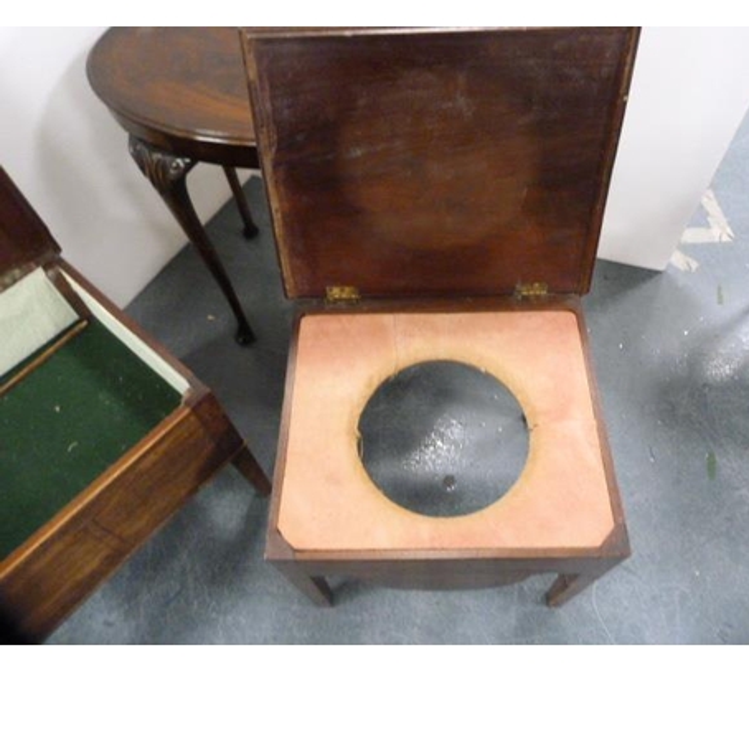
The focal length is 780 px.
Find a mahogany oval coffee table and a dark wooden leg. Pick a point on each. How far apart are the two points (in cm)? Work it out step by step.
Mahogany oval coffee table: pixel (182, 117), depth ≈ 113.0 cm
Dark wooden leg: pixel (187, 216), depth ≈ 133.4 cm
Difference across the image ≈ 12.4 cm
Depth difference = 133.4 − 113.0 = 20.4 cm
Straight-line distance = √(difference across the image² + depth difference²) = √(12.4² + 20.4²) = 23.9 cm
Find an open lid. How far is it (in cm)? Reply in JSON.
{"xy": [438, 154], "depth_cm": 97.9}
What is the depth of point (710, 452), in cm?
150.6
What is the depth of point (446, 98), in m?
0.928
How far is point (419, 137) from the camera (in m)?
0.962
